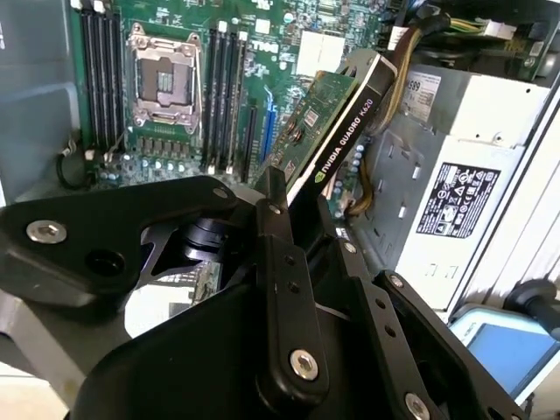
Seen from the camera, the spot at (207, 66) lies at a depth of 36 cm.
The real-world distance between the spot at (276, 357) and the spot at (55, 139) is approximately 37 cm.
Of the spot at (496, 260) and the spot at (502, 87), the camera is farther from the spot at (496, 260).
